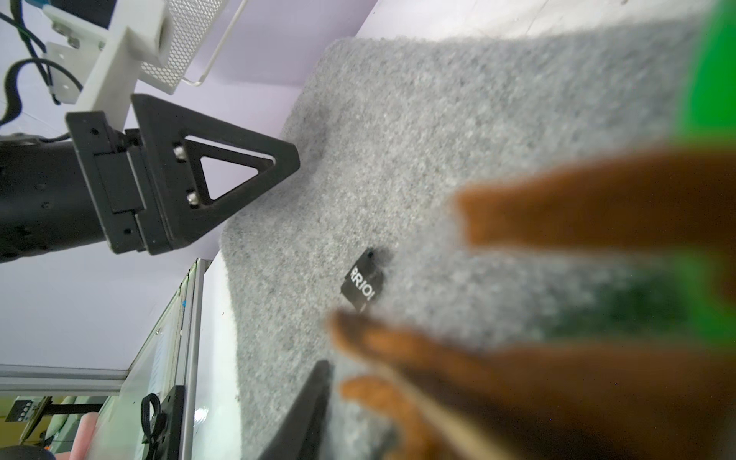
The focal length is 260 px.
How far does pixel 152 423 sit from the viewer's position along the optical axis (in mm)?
287

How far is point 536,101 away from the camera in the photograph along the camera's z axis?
96 millimetres

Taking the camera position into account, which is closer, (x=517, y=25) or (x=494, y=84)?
(x=494, y=84)

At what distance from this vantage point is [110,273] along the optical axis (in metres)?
0.439

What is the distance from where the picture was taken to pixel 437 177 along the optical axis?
12.1 centimetres

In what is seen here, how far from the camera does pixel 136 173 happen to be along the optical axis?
12.8 cm

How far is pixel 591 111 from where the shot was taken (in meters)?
0.084

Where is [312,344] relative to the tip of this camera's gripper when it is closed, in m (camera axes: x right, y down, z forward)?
(-0.029, 0.009, 0.047)

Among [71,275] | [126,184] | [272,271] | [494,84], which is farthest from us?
[71,275]

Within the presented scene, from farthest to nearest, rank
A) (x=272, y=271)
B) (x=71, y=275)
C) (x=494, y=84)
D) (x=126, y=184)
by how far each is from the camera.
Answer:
1. (x=71, y=275)
2. (x=272, y=271)
3. (x=126, y=184)
4. (x=494, y=84)

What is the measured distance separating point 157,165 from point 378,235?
116mm

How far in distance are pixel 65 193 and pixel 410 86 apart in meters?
0.201

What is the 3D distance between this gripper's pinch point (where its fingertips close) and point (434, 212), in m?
0.068

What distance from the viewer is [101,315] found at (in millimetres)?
470

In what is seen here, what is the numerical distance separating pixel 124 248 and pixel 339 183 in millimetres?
123

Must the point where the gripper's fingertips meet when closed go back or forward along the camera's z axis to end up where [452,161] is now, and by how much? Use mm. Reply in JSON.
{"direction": "forward", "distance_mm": 21}

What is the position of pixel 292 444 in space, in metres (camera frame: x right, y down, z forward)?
(-0.017, 0.048, 0.061)

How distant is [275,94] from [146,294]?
422 millimetres

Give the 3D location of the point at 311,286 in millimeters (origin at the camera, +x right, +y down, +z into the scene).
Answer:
(-32, 35, 161)

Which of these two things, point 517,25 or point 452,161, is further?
point 517,25

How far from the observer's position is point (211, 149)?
152mm

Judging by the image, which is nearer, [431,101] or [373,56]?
[431,101]

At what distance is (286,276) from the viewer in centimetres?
18.1

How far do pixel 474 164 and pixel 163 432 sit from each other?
37.7 centimetres

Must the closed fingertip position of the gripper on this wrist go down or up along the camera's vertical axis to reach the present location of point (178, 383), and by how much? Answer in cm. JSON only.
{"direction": "down", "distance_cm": 13.0}

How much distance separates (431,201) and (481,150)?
28mm

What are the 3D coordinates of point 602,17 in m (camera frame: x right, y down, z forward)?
(0.107, -0.088, 0.115)
